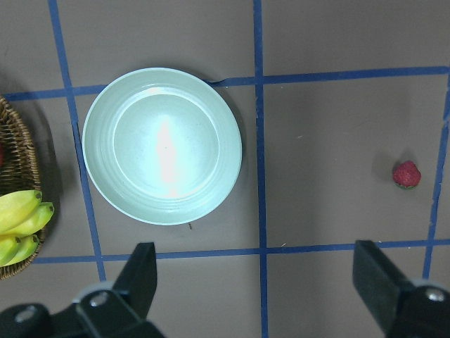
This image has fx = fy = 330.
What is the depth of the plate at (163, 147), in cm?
40.7
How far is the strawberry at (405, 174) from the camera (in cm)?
40.6
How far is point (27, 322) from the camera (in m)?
0.09
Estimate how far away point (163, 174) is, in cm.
43.3
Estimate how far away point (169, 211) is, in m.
0.44
